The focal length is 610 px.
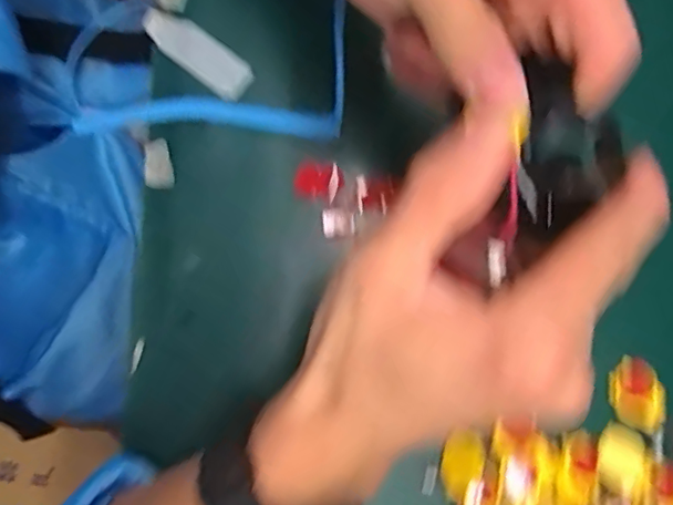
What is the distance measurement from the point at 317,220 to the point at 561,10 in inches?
6.28

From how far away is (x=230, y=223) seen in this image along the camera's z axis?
31.1cm

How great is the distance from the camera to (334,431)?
0.693ft

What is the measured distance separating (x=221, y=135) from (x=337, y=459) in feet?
0.568

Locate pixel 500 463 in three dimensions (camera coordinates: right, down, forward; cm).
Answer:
(7.8, 10.1, 29.9)

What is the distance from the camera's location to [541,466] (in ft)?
0.983

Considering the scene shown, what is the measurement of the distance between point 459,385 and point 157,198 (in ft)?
0.626

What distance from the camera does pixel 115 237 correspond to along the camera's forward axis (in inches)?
18.93

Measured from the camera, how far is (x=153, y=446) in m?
0.293

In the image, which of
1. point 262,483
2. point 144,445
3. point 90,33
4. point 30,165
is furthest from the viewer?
point 90,33

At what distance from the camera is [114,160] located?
0.468 m

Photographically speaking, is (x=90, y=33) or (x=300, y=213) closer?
(x=300, y=213)

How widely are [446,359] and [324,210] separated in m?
0.141

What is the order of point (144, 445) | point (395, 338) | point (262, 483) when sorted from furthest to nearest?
point (144, 445) > point (262, 483) > point (395, 338)

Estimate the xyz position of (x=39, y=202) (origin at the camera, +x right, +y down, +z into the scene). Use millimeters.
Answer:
(-209, -35, 425)

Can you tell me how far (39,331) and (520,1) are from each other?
16.67 inches

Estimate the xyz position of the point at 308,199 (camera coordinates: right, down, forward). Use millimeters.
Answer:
(-15, -27, 312)

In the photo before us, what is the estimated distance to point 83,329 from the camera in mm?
467

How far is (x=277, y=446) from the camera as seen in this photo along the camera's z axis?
217mm

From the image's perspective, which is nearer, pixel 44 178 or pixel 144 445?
pixel 144 445

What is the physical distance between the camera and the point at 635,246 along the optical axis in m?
0.199

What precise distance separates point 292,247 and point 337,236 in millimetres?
23

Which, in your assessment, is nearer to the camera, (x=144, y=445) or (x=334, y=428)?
(x=334, y=428)
